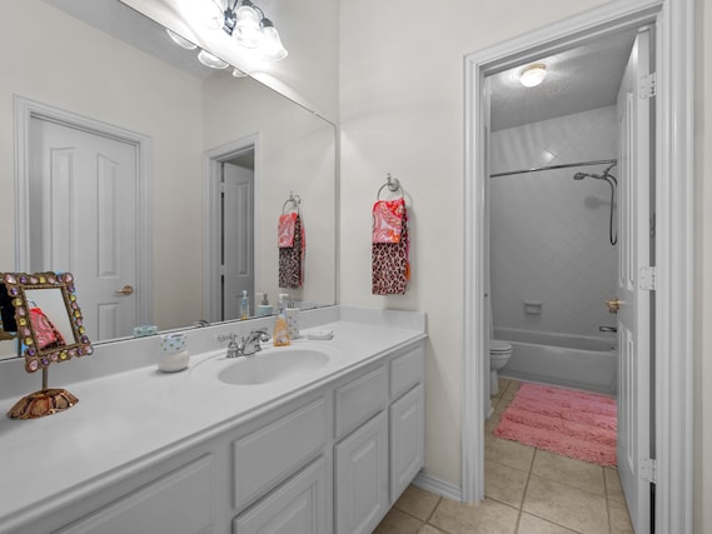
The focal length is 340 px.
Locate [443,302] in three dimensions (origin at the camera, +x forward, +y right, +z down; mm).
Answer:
(1670, 419, 170)

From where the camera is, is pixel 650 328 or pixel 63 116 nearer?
pixel 63 116

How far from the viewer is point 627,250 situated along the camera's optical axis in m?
1.56

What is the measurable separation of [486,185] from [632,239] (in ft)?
2.45

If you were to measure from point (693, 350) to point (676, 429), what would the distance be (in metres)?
0.28

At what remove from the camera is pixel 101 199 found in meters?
1.03

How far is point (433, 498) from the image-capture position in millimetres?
1638

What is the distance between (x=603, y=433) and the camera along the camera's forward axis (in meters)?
2.23

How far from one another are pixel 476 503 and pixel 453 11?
2.31m

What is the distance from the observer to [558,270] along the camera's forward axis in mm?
3563

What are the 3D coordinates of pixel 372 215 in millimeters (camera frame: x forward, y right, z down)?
(1863, 83, -281)

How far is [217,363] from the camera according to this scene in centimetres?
115

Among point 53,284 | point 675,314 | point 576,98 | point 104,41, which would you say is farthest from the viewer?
point 576,98

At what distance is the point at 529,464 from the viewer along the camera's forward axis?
1.90 m

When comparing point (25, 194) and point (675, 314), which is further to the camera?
point (675, 314)

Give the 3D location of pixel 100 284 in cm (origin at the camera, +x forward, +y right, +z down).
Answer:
(103, -81, 6)

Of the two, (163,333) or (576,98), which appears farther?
(576,98)

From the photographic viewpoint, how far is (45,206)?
3.00 feet

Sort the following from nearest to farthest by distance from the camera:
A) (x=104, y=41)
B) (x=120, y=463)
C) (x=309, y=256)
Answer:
(x=120, y=463), (x=104, y=41), (x=309, y=256)

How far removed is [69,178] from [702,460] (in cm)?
222

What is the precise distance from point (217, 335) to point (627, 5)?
1979 mm

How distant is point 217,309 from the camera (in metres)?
1.38

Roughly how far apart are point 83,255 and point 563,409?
3.02m
